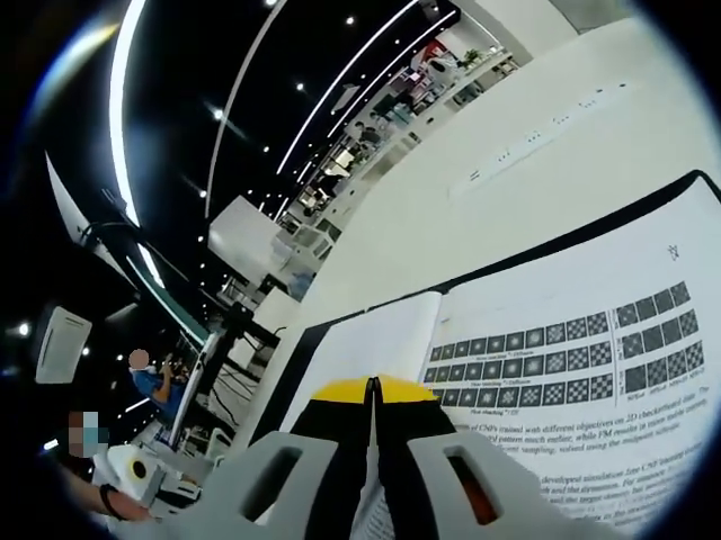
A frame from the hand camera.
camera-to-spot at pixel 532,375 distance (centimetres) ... 6.9
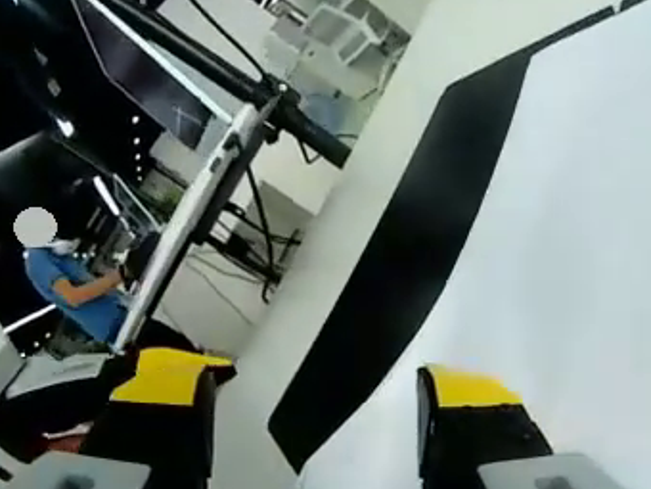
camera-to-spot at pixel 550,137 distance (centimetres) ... 18.3
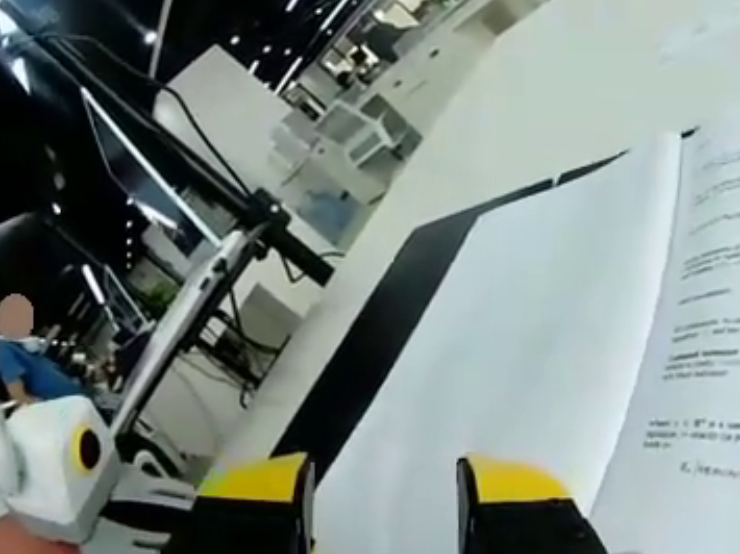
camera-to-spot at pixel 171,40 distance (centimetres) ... 388.3
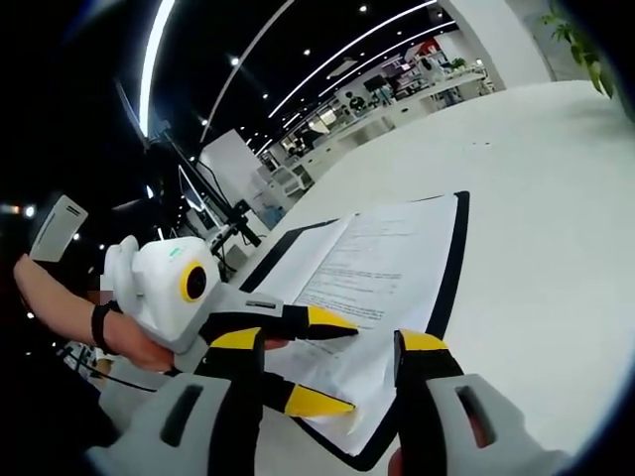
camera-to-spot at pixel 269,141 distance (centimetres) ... 507.4
